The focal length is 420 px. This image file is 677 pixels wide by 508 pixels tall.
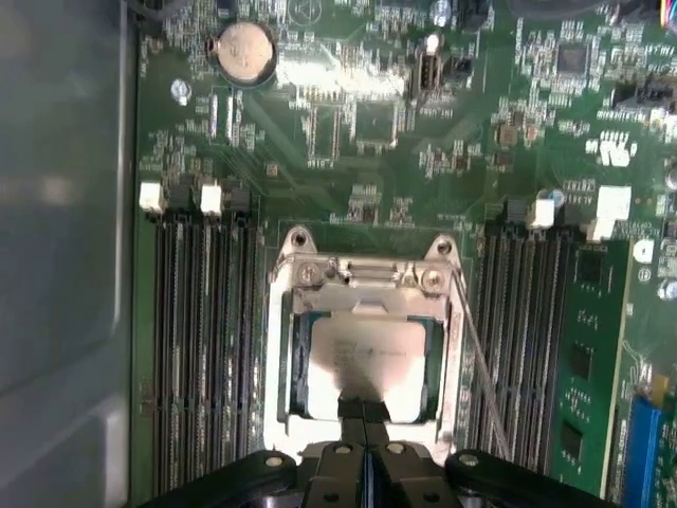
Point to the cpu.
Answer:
[365, 355]

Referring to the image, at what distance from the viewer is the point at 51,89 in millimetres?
113

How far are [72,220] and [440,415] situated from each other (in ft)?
0.485

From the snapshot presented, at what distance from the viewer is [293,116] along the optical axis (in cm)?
15.8

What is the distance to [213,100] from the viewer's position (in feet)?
0.514

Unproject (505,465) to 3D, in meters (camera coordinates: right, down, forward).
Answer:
(0.041, 0.051, 0.103)

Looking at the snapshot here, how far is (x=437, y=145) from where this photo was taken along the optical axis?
0.161 metres

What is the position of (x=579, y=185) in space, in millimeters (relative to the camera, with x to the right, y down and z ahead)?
(95, -29, 164)

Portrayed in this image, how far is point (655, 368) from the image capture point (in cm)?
17.1

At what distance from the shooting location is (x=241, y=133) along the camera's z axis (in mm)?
158

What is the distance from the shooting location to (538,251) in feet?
0.529

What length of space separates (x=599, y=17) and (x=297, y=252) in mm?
147

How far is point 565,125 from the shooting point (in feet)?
0.531

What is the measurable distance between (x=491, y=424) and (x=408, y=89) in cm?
13.7

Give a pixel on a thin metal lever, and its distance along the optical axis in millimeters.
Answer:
[481,370], 166 millimeters

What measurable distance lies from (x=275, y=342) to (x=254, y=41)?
112 millimetres
